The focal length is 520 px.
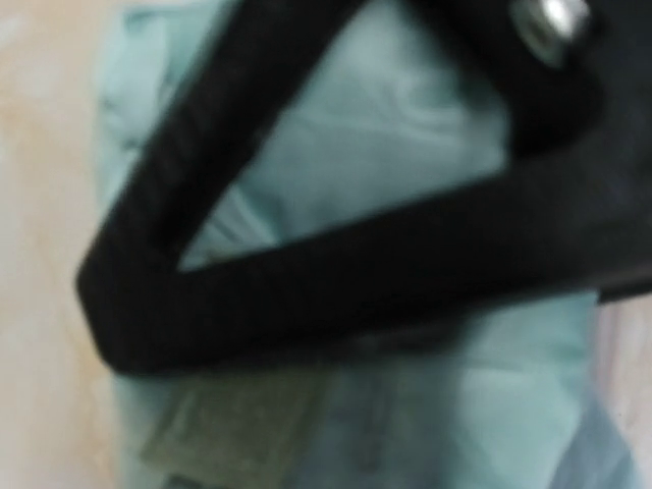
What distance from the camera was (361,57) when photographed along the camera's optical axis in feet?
0.202

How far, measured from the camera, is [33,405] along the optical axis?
83 millimetres

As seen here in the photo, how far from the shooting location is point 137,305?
6.2cm

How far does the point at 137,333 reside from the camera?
6.1cm

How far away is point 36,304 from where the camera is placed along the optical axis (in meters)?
0.084

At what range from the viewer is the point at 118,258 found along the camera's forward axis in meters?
0.064

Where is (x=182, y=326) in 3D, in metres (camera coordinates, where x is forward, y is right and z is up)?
(0.059, -0.016, -0.009)

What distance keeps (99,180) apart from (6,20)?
0.035 metres

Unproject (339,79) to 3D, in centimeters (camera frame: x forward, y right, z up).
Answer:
(6.3, 0.2, 2.1)

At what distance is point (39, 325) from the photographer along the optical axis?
84 mm

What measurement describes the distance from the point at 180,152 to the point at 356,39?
2.6cm

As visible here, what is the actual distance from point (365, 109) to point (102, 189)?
0.054 metres

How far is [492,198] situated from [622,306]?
0.165 m

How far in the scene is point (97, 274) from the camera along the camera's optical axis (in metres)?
0.065

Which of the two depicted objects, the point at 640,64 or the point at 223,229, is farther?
the point at 223,229

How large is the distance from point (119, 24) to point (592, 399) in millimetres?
178

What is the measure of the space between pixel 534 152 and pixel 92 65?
81 mm

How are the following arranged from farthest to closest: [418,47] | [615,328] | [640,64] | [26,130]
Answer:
[615,328] > [26,130] > [418,47] > [640,64]

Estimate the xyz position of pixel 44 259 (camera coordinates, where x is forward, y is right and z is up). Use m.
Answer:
(0.085, -0.049, -0.003)

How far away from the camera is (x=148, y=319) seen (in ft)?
0.201

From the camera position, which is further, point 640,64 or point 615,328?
point 615,328

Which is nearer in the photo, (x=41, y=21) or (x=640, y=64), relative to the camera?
(x=640, y=64)

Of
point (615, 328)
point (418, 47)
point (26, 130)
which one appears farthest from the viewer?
point (615, 328)
